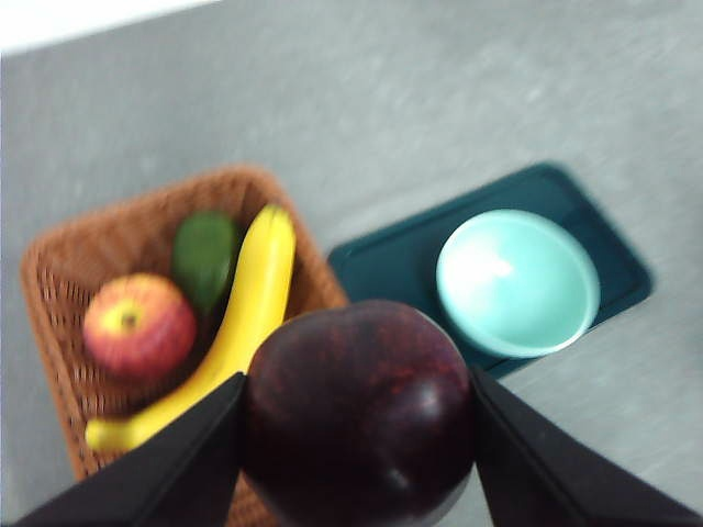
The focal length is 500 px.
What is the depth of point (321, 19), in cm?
58.3
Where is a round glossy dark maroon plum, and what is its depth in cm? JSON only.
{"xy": [359, 434], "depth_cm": 9.4}
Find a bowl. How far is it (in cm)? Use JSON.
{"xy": [519, 286], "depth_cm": 44.1}
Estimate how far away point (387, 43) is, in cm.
57.5
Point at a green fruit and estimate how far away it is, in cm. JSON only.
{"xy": [209, 240], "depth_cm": 36.6}
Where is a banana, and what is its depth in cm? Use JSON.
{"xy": [255, 312], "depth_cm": 34.6}
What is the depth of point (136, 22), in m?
0.558
